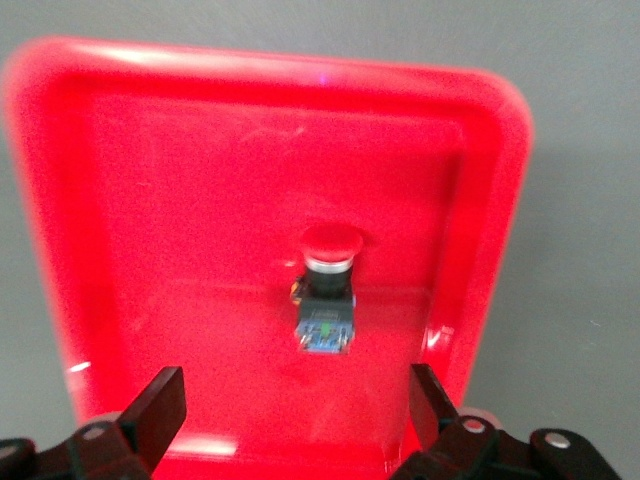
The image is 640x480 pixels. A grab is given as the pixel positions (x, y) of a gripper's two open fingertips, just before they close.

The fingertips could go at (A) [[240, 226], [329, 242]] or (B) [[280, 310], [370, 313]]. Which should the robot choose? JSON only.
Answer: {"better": "B", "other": "finger_hits_object"}

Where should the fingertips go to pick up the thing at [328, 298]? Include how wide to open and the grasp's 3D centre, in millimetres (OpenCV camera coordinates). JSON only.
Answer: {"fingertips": [[277, 286], [370, 292]], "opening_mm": 61, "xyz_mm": [1, 29, 252]}

